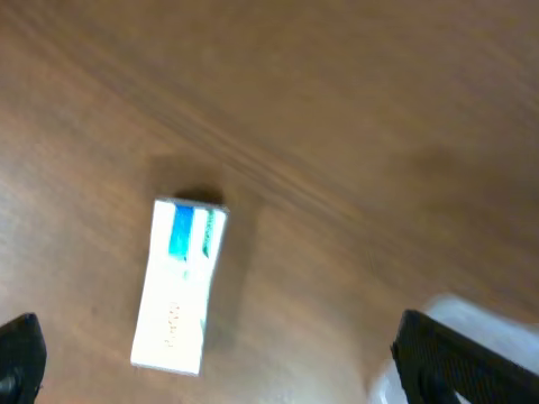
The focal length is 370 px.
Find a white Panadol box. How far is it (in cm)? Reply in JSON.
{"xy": [189, 222], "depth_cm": 24.5}
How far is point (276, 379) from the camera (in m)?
0.29
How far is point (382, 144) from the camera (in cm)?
27.7
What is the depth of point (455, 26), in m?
0.27
